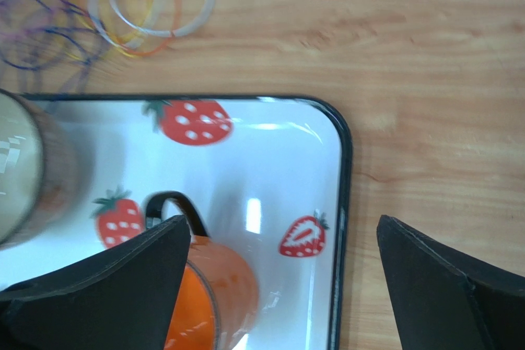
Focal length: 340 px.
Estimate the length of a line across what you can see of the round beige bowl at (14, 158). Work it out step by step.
Real span ~ 11.1 cm
Edge pixels: (15, 95), (15, 244)
Apparent span = 244 - 95 = 149 px
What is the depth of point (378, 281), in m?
0.25
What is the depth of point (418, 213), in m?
0.25
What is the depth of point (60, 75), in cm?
32.7
